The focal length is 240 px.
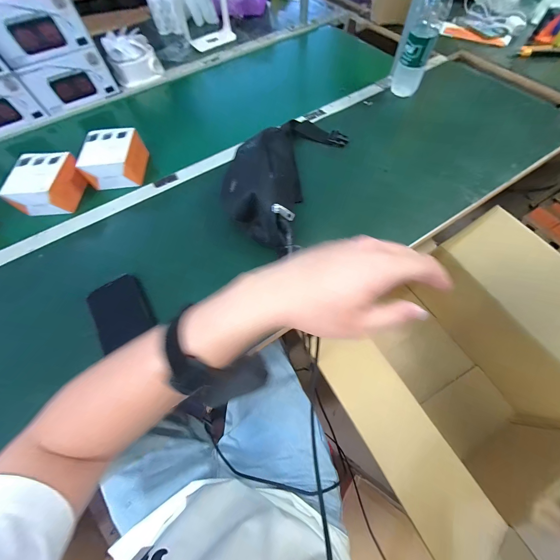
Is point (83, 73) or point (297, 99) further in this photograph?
point (297, 99)

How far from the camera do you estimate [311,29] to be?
0.818m

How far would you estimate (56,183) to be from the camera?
48.0cm

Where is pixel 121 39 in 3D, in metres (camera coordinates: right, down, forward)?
(-0.425, -0.646, 0.643)

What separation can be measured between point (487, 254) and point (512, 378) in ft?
1.200

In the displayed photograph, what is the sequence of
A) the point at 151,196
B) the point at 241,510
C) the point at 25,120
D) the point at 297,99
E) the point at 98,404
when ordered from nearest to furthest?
1. the point at 98,404
2. the point at 241,510
3. the point at 151,196
4. the point at 25,120
5. the point at 297,99

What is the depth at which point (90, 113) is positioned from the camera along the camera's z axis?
0.682 metres

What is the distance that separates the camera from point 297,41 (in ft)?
2.730

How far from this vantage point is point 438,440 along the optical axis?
45.9cm

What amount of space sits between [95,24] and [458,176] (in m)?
1.280

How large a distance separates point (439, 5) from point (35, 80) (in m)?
0.906

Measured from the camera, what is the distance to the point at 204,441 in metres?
0.508

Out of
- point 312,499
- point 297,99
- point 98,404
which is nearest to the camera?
point 98,404

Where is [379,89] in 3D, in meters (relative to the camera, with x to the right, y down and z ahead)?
(0.260, -0.498, 0.629)

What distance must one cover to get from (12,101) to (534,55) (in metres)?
1.388

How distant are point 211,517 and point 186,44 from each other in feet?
3.751

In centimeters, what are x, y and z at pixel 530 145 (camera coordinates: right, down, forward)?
(54.0, -29.0, 51.6)

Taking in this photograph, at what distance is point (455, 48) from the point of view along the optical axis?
70.6 centimetres

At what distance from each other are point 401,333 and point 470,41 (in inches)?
35.84

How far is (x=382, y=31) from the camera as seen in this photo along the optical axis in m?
0.807

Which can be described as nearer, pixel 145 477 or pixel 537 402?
pixel 145 477

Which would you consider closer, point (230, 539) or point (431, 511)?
point (230, 539)

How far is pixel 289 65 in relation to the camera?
88.1cm
